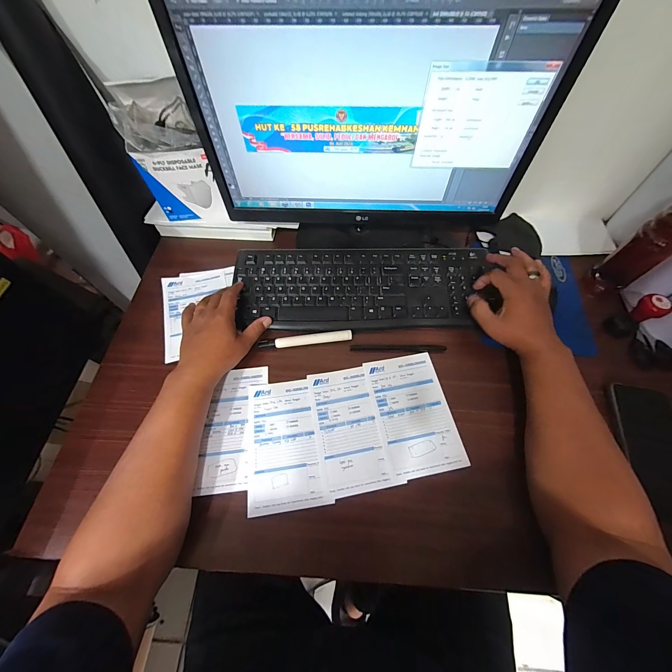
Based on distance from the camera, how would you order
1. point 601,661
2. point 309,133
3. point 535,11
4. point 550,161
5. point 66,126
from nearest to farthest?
point 601,661
point 535,11
point 309,133
point 66,126
point 550,161

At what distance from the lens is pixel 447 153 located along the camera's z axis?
37.6cm

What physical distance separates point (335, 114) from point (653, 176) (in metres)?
0.55

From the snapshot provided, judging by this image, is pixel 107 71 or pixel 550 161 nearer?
pixel 107 71

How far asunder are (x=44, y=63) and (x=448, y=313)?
0.65 m

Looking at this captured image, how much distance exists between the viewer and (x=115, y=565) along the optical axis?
26.6cm

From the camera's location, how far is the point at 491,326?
0.41 metres

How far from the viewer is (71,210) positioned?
0.57m

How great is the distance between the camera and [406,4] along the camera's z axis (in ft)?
0.88

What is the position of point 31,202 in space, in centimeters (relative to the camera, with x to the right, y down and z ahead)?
(-68.0, -29.7, 63.5)

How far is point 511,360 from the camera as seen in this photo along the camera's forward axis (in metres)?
0.43

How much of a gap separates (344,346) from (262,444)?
0.600ft

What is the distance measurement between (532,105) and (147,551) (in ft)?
2.10

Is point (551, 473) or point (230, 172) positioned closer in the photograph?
point (551, 473)

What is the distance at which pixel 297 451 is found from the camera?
1.245 feet

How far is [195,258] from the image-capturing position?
0.58 meters

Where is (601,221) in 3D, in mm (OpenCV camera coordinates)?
(527, -227, 565)

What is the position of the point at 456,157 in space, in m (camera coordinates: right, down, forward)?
(0.160, -0.238, 0.380)

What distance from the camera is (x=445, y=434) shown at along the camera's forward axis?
1.268 feet

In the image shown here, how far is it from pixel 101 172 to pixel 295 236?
12.99 inches

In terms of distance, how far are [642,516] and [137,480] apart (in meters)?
0.50

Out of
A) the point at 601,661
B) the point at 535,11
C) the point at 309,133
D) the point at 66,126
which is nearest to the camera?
the point at 601,661

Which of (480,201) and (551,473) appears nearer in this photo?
(551,473)
